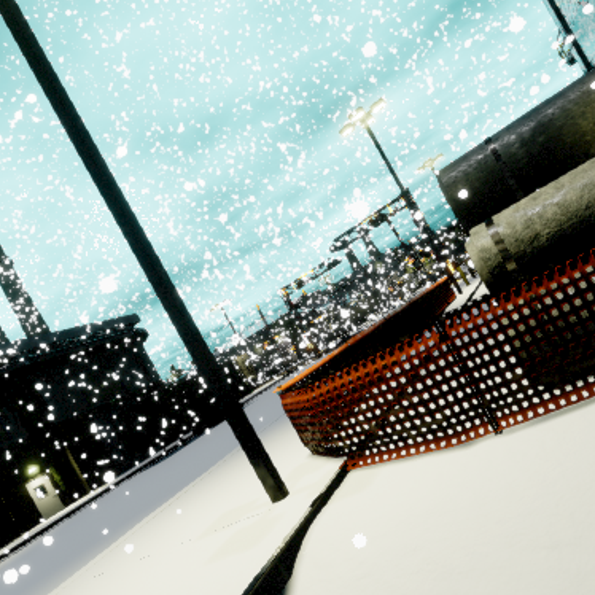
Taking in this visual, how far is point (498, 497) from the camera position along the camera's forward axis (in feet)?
11.5

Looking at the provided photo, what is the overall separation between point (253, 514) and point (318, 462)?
1251 millimetres

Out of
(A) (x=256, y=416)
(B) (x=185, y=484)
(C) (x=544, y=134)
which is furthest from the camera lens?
(A) (x=256, y=416)

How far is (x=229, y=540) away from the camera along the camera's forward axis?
17.3 ft

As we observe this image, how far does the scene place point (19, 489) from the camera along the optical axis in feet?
89.4

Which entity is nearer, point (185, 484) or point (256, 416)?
point (185, 484)

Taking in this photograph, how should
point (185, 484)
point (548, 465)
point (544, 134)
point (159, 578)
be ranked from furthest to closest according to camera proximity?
point (185, 484) > point (544, 134) > point (159, 578) > point (548, 465)

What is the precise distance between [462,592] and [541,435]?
5.90 ft

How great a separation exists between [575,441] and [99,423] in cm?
3543

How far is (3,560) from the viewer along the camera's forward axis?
2003 cm

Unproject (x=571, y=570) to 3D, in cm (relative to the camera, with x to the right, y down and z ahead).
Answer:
(146, 147, 264)

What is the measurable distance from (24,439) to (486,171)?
1152 inches

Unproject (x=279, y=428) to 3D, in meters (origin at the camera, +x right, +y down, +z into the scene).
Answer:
(-0.48, 3.32, 12.34)

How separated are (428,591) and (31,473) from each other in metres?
31.4

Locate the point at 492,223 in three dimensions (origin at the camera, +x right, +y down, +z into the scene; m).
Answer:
(2.15, -0.77, 5.92)

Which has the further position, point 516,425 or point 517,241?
point 517,241

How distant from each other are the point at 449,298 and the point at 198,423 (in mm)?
17854

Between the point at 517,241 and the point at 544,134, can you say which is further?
the point at 544,134

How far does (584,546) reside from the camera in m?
2.70

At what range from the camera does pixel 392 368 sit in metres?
5.16

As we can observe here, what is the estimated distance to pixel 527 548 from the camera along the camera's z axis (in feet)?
9.50

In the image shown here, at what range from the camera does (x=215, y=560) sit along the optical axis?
15.8 ft

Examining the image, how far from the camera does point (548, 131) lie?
11041 mm
